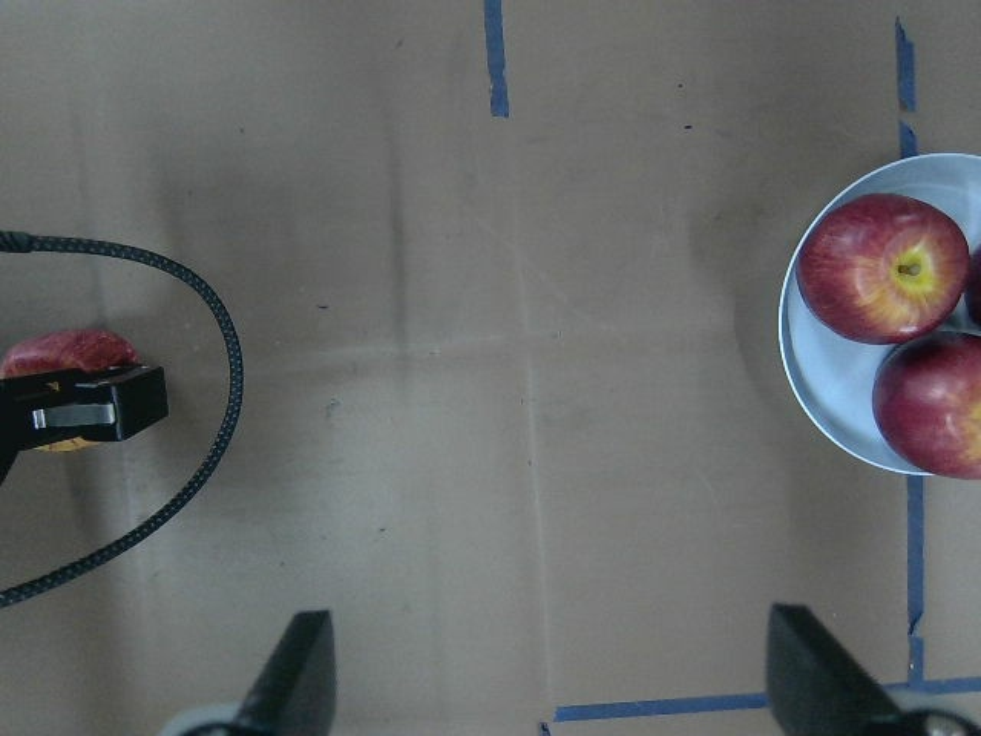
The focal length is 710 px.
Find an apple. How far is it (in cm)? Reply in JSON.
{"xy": [883, 264], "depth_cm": 35.0}
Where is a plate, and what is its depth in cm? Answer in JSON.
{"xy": [830, 368], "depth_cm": 41.6}
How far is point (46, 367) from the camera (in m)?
0.363
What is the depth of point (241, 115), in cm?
41.6
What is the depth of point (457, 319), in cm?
42.6
